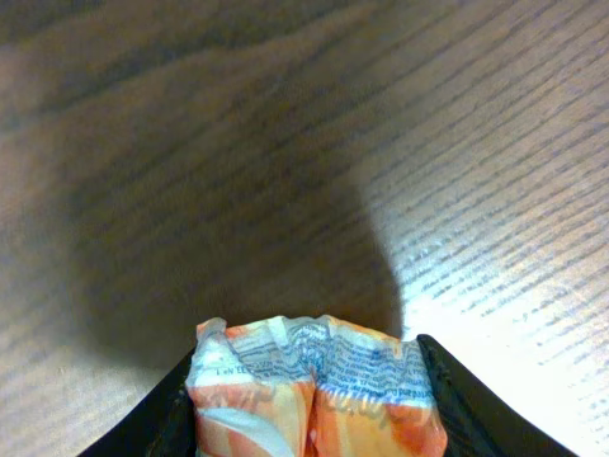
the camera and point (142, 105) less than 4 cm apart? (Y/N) N.
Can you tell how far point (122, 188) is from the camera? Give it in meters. It's roughly 0.092 m from the lens.
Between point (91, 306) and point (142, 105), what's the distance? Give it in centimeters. Approximately 4.9 cm.
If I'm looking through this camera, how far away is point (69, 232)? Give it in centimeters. Estimated at 9.4 cm.
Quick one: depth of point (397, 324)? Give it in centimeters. Somewhere near 10.4 cm.
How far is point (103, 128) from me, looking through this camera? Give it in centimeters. Close to 8.9 cm.
